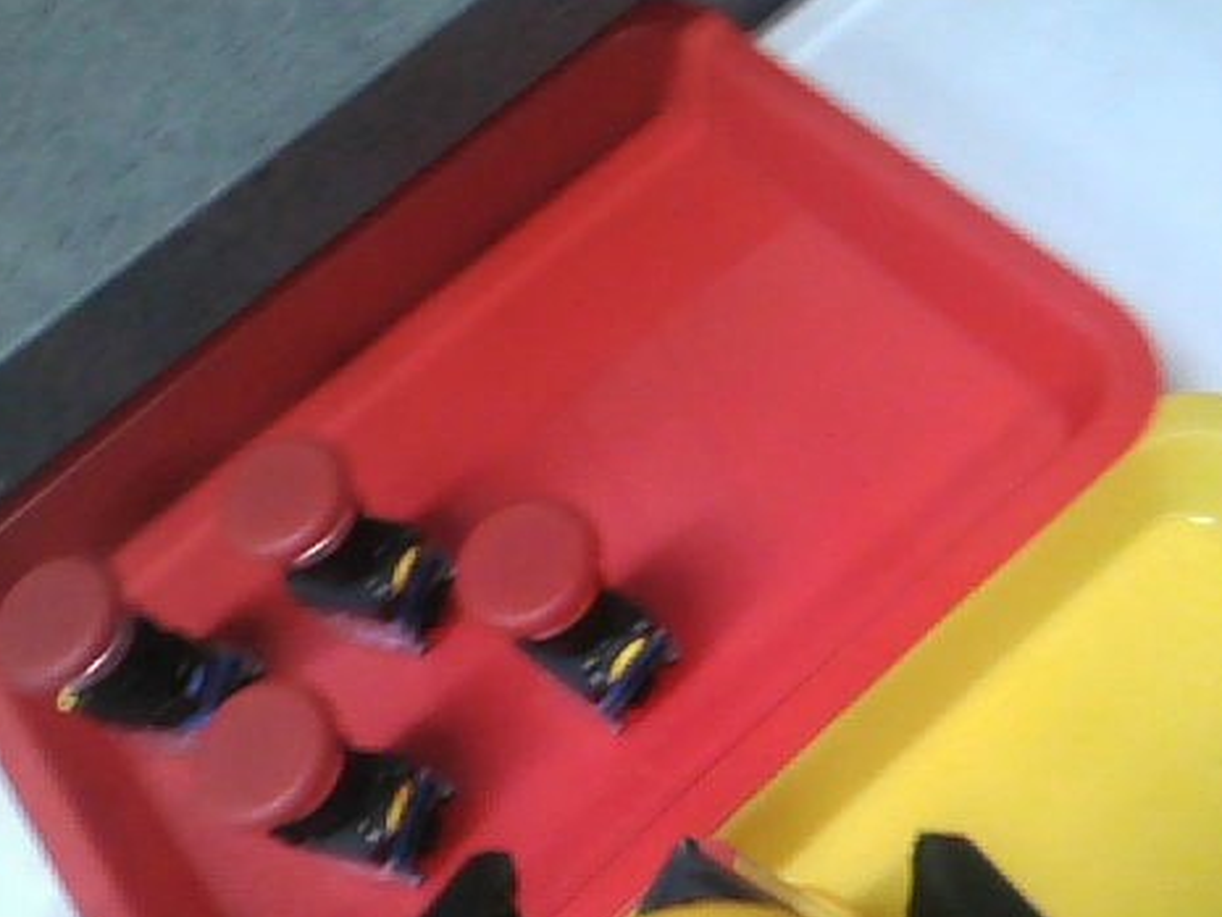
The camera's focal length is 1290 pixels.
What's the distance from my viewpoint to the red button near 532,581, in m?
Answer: approx. 0.320 m
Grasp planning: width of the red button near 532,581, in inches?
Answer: approx. 1.4 in
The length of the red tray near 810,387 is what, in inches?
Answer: approx. 12.9 in
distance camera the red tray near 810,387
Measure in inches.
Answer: approx. 16.3 in
